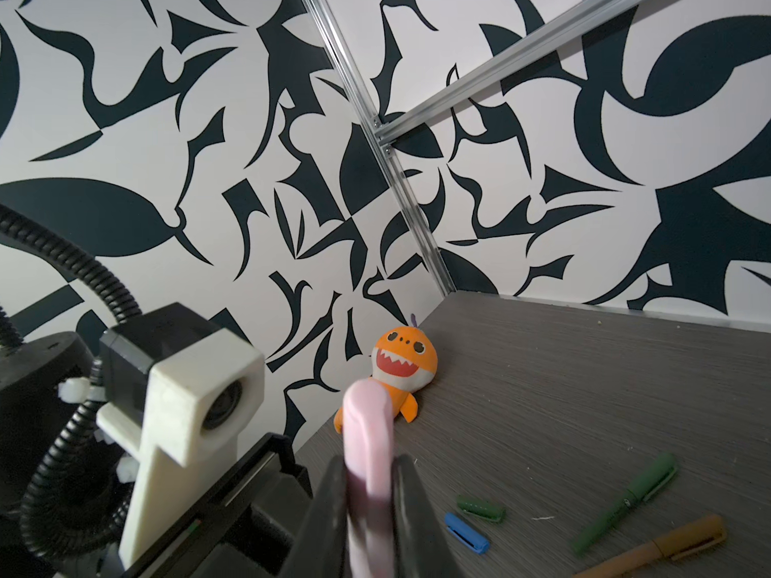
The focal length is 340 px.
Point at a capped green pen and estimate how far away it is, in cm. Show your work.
Location: (627, 500)
Edge pixels: (576, 554), (675, 458)
Size in pixels = √((675 − 576)² + (554 − 458)²) = 138 px
Physical size ≈ 13.7 cm
Depth = focal length × physical size ÷ size in pixels = 340 × 13.7 ÷ 138 = 33.8 cm
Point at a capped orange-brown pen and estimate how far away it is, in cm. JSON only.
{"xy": [660, 548], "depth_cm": 30.0}
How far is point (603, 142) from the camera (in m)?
0.476
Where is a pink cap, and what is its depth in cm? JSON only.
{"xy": [365, 426], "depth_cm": 8.2}
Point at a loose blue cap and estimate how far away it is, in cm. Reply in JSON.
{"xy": [467, 533], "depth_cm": 38.9}
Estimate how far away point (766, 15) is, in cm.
32.0
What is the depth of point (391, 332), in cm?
64.5
